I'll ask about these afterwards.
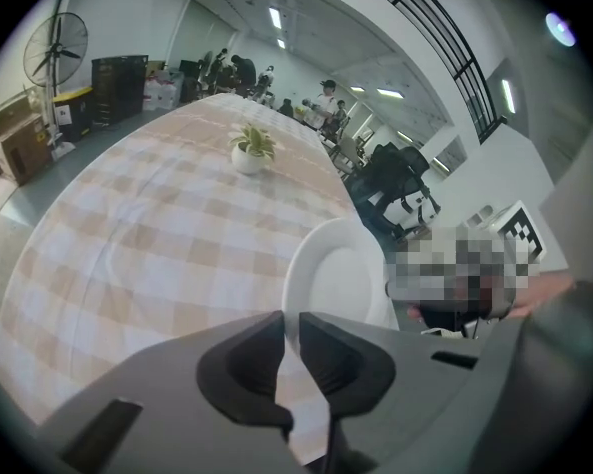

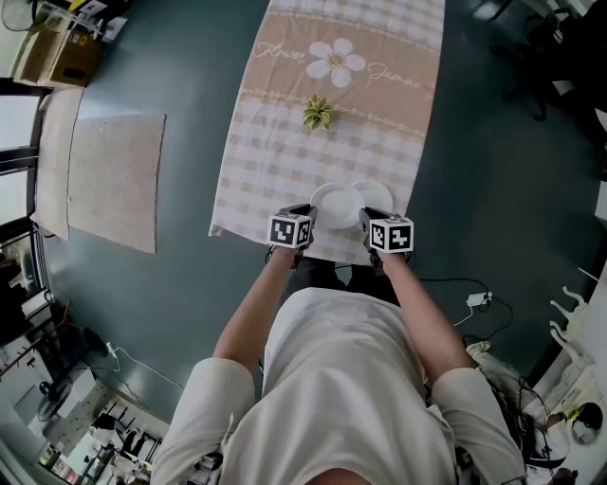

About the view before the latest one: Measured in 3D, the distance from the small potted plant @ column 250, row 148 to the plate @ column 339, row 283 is 22 centimeters.
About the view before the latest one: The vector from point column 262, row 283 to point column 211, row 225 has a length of 10 centimeters.
